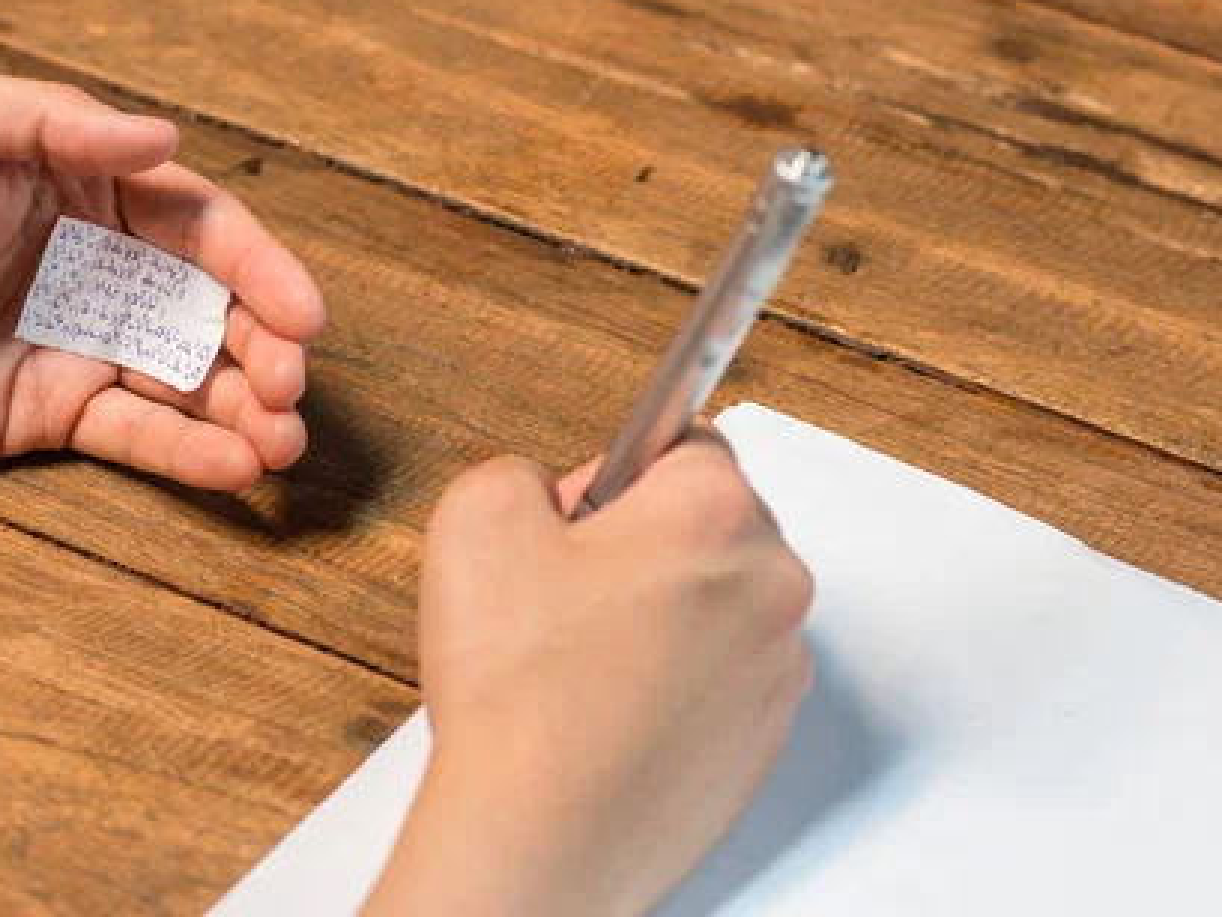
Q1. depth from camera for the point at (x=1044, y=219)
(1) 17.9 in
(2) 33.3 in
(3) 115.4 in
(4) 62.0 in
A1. (2)

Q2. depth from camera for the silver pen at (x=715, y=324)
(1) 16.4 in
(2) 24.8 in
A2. (2)

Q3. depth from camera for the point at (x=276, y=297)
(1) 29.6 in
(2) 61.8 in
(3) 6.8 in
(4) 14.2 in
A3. (1)

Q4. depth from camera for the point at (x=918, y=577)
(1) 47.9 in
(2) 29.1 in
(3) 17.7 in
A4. (2)

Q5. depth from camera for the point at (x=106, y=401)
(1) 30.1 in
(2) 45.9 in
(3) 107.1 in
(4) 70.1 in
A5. (1)

